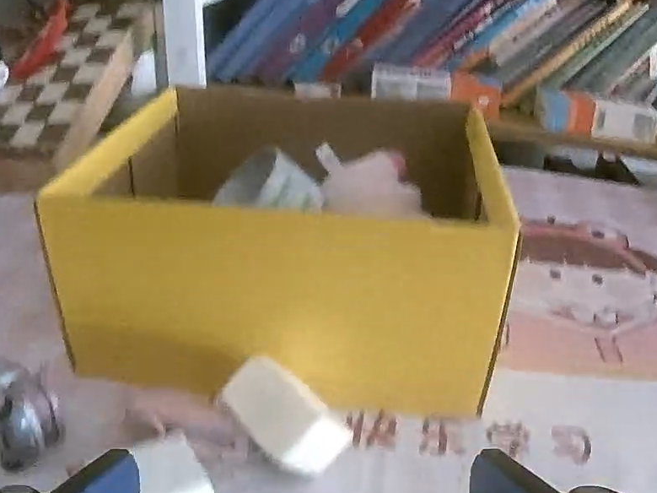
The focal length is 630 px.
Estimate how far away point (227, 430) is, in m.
0.30
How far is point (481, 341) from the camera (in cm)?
30.4
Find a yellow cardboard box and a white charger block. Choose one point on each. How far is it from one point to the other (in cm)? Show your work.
Yellow cardboard box: pixel (169, 285), depth ≈ 31.2 cm
White charger block: pixel (282, 415), depth ≈ 28.4 cm
Difference in the image plane ≈ 8.3 cm
Depth difference = 31.2 - 28.4 = 2.8 cm
Straight-line distance = √(difference in the image plane² + depth difference²) = √(8.3² + 2.8²) = 8.8 cm
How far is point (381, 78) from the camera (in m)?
0.66
